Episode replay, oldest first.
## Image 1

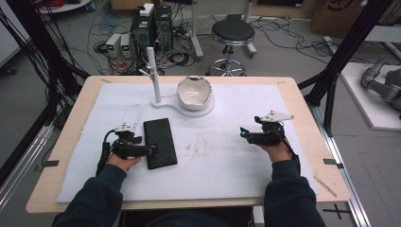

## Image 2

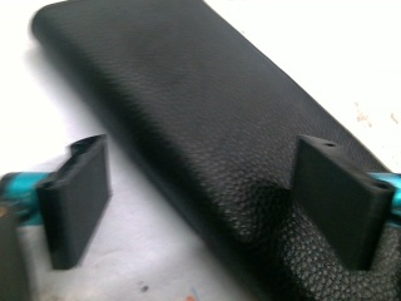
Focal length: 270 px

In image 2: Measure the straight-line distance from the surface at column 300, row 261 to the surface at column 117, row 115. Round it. approx. 3 inches
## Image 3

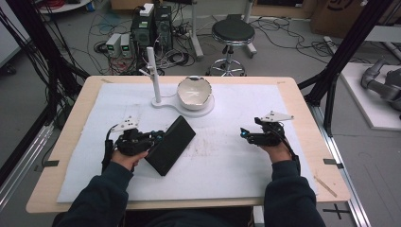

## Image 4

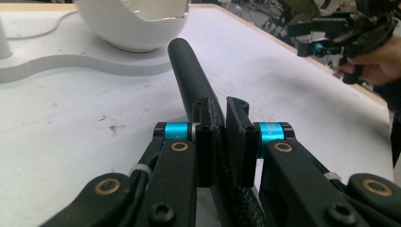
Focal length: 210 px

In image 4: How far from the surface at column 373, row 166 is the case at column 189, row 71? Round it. approx. 11 inches
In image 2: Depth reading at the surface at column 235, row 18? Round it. approx. 7 inches
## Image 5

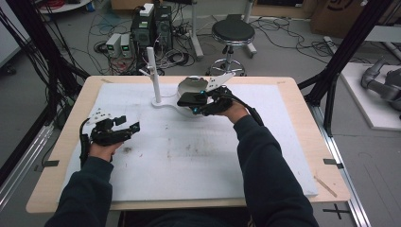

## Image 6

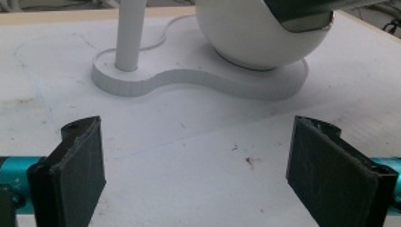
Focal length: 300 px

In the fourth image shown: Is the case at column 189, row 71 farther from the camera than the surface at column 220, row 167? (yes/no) yes
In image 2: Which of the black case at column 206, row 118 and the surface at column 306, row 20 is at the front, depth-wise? the black case at column 206, row 118
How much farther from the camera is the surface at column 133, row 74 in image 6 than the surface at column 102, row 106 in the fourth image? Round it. 2 inches
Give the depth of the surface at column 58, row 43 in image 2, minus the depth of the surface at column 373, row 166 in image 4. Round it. -7 inches
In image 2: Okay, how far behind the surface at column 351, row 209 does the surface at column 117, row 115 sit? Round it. approx. 1 inch
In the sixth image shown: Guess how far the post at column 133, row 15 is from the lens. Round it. approx. 9 inches
